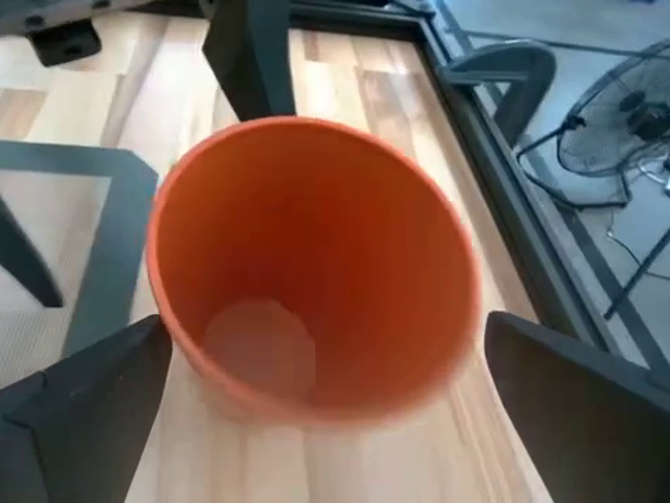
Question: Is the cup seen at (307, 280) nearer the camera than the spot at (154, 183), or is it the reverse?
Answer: The cup seen at (307, 280), it seems.

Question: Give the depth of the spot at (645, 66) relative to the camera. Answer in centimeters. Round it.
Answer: Depth: 146 cm.

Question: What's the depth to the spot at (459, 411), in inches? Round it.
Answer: It's 8 in away.

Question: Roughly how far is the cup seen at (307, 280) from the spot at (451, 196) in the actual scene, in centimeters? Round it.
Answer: About 16 cm.

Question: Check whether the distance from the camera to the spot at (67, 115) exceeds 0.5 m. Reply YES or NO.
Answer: NO

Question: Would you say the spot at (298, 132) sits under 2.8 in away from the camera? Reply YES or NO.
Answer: NO

